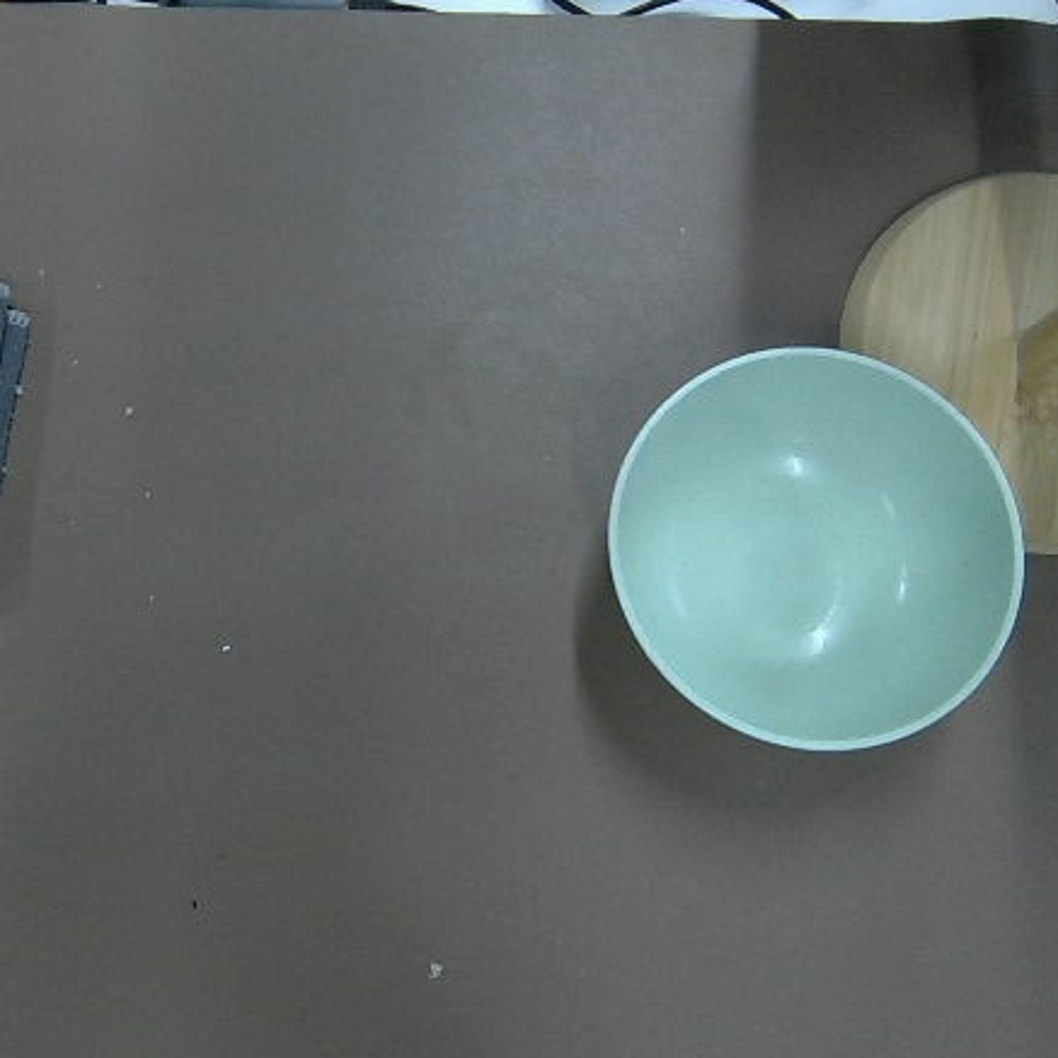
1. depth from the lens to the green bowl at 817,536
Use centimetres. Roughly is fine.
41
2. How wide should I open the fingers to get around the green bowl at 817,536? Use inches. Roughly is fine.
5
